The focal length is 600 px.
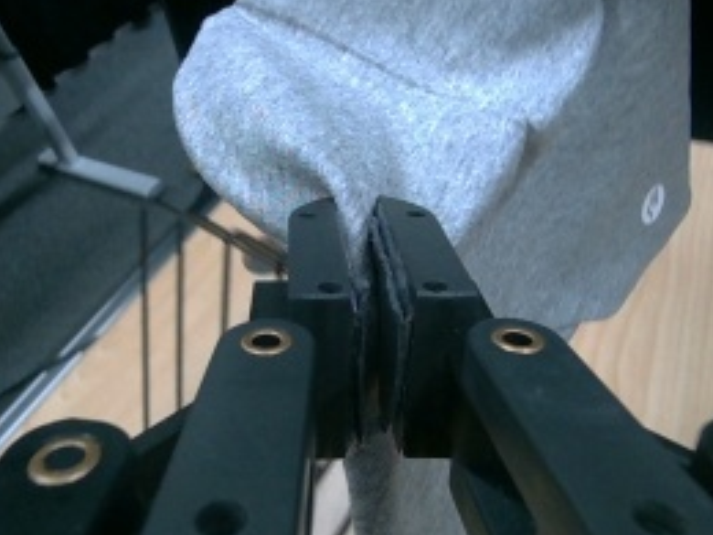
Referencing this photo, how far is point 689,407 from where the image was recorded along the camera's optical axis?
1.250 feet

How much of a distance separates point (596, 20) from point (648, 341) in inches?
11.63

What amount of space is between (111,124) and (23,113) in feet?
1.338

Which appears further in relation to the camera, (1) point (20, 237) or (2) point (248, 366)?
(1) point (20, 237)

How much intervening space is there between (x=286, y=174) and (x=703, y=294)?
40.7 centimetres

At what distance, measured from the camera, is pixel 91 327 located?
1.342 meters

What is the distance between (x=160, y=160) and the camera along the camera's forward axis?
1733mm

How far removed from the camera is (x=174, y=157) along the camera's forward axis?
5.706ft

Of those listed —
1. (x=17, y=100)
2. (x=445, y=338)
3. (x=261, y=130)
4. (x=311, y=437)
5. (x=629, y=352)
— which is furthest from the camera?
(x=17, y=100)

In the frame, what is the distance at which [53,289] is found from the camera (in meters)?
1.444

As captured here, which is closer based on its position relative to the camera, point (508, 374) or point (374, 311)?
point (508, 374)

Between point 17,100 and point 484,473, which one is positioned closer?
point 484,473

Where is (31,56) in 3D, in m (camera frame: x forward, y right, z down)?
(1.994, -1.148, -0.747)

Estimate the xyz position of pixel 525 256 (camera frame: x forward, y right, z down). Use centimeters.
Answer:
(18.7, 5.1, -0.4)

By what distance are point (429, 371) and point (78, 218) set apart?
1.733 meters

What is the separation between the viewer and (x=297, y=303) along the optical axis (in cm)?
8.3

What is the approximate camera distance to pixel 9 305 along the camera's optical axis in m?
1.424

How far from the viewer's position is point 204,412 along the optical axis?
6.2cm

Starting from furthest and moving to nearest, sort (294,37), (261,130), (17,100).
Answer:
(17,100) > (294,37) > (261,130)

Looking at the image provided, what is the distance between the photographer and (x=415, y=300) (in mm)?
84

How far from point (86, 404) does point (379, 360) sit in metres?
0.408

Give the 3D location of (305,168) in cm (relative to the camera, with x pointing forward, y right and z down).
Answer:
(12.0, -1.0, -2.0)

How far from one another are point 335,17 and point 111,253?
148.6 centimetres
